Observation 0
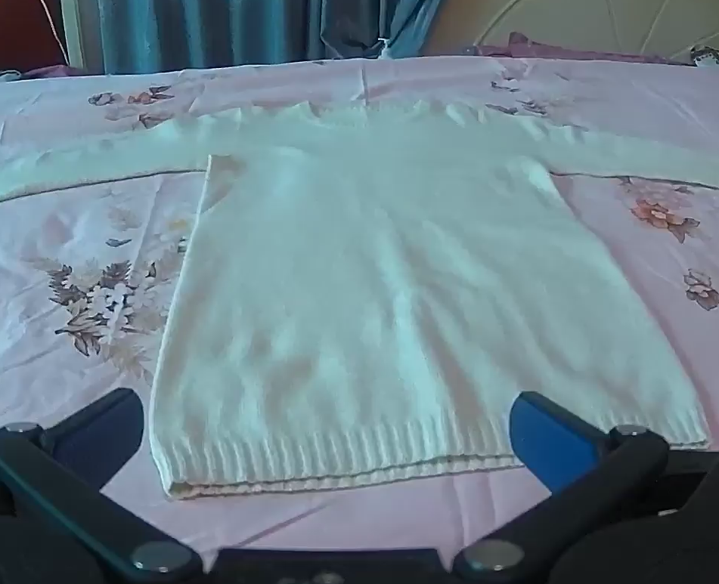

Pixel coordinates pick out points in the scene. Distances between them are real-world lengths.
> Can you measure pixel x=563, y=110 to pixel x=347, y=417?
0.642 m
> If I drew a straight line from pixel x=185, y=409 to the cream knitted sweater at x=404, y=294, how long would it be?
0.182 m
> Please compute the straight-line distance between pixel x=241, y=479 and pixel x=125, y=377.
0.118 m
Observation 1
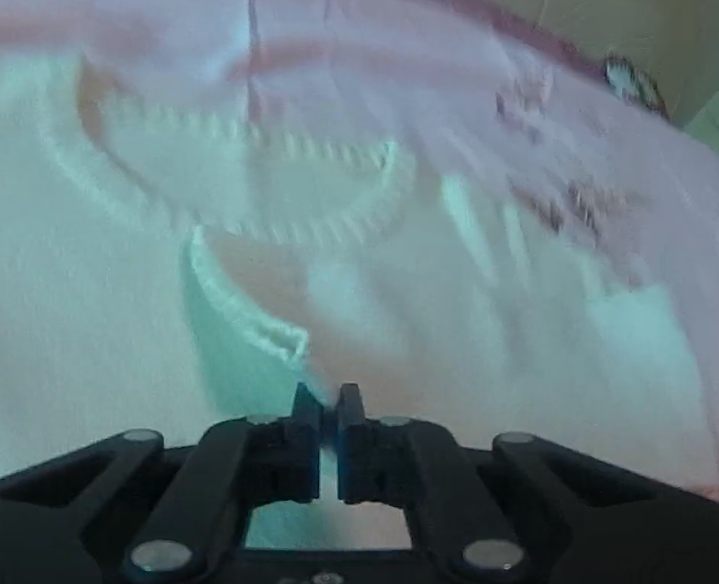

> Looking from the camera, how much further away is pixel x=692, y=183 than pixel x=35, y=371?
0.481 m
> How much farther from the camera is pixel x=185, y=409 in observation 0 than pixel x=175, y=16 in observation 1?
0.072 m
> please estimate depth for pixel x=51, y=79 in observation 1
0.189 m
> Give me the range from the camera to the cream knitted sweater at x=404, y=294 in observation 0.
0.422 m
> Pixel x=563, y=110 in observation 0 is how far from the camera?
0.773 m
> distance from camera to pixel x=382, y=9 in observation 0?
1.823 m
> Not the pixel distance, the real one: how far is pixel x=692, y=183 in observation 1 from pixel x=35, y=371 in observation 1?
0.715 m
